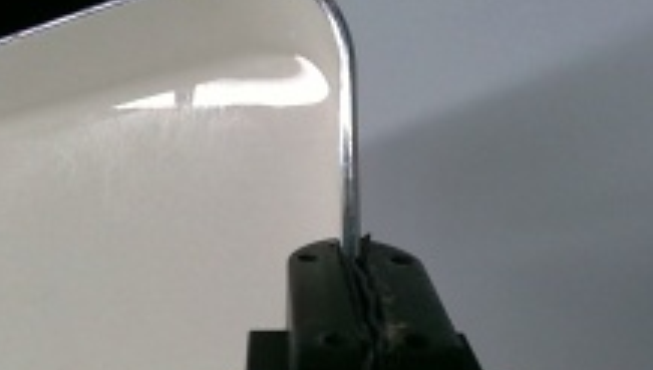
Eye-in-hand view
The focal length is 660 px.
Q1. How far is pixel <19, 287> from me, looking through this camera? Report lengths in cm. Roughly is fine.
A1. 21 centimetres

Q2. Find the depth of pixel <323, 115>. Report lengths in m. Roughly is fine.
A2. 0.19 metres

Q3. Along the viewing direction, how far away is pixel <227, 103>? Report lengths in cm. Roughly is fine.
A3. 21 centimetres

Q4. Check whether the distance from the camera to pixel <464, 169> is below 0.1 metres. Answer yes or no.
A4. no

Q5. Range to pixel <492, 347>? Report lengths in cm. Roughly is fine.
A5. 23 centimetres

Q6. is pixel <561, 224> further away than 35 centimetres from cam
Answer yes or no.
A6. no

